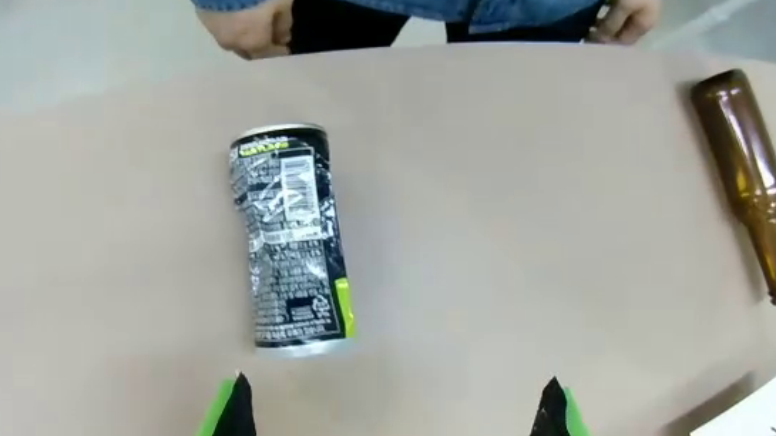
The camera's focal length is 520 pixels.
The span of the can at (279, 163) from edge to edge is 0.045 m.
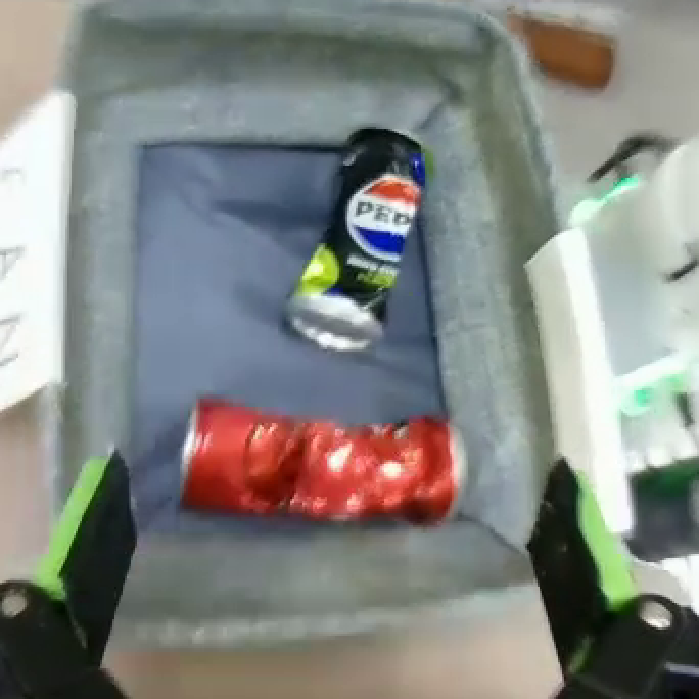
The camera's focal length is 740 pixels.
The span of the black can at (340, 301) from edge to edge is 0.039 m.
